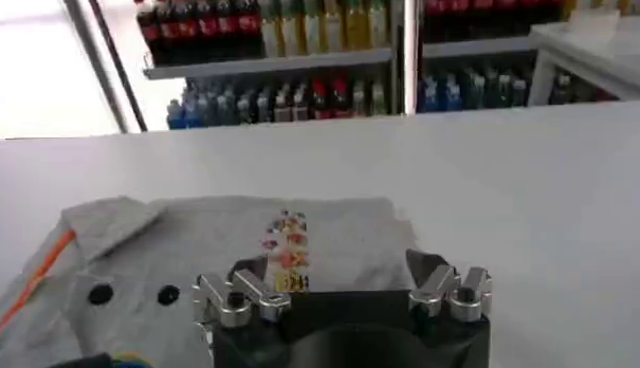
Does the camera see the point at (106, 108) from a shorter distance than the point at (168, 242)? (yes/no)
no
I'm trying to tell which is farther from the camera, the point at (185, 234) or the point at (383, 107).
point at (383, 107)
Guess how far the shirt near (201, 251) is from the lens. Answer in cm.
28.9
